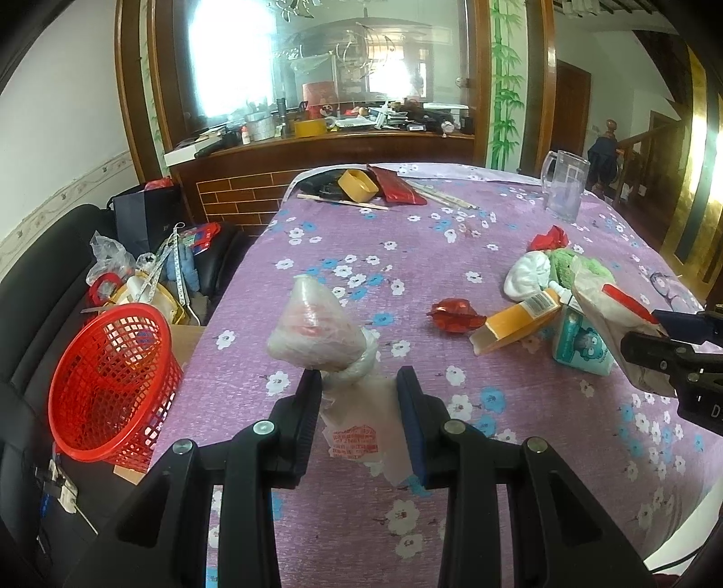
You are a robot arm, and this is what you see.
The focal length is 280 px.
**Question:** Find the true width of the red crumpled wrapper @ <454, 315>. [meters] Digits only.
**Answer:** 0.030

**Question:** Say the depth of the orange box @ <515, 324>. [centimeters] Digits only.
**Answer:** 21.3

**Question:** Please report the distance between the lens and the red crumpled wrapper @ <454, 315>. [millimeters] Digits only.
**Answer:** 227

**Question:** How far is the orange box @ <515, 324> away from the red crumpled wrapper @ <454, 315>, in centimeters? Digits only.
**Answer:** 5.6

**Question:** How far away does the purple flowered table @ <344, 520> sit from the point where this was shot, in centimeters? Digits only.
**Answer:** 14.5

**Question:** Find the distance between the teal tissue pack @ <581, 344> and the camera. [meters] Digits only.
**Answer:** 0.206

